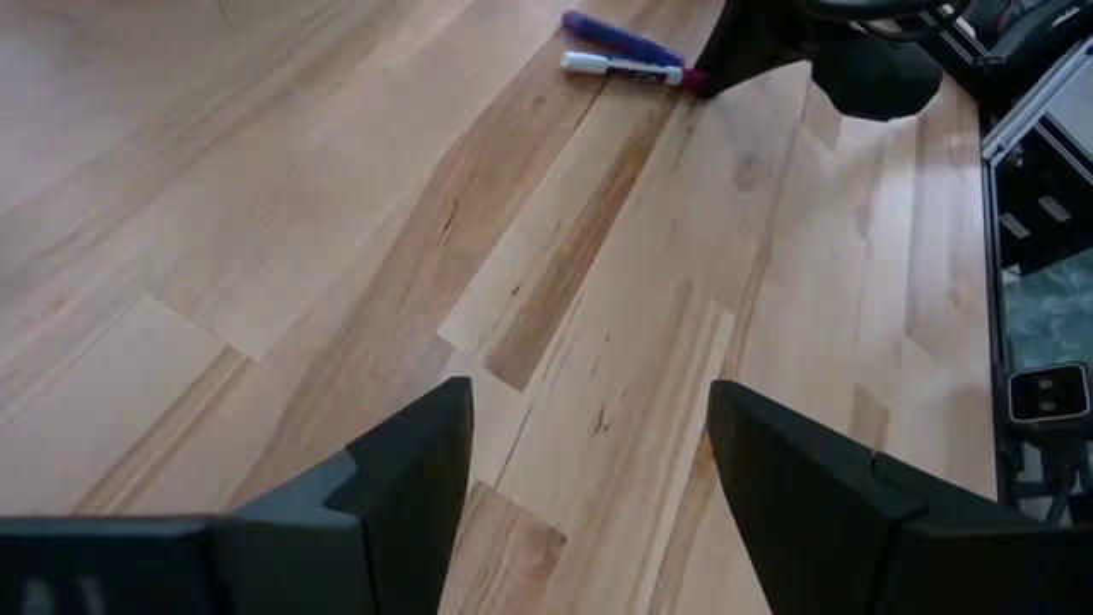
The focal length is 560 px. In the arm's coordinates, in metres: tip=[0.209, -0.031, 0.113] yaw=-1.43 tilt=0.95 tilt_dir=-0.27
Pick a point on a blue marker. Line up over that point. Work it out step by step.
Blue marker: at (586, 26)
Going straight down, the gripper lands at: (421, 500)
Offset right in the picture ≈ 0.064 m
Offset up in the picture ≈ 0.284 m
Picture right, in the arm's axes = (cos(yaw), sin(yaw)) = (cos(-1.43), sin(-1.43)) = (0.140, -0.990)
Picture up, in the arm's axes = (-sin(yaw), cos(yaw)) = (0.990, 0.140)
Move = offset right * picture right + offset up * picture up = 0.064 * (0.140, -0.990) + 0.284 * (0.990, 0.140) = (0.290, -0.024) m
New position = tip + move = (0.209, -0.031) + (0.290, -0.024) = (0.499, -0.055) m
Distance to move = sqrt(0.290^2 + (-0.024)^2) = 0.291 m
Lined up to begin with (within 0.02 m)? 0.291 >= 0.02, so no
